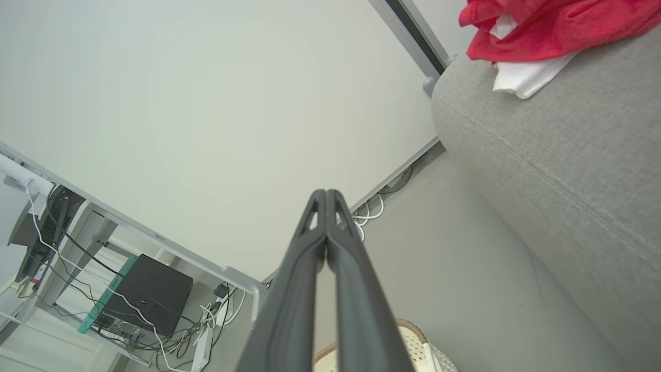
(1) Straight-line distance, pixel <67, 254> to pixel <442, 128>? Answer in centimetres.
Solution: 145.9 cm
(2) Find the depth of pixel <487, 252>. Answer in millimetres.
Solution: 542 mm
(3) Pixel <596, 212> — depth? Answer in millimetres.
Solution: 167 mm
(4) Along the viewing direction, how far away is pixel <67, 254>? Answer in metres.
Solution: 1.008 m
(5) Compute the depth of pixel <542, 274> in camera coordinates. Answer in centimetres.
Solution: 44.4 cm
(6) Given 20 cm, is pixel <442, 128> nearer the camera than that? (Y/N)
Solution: N
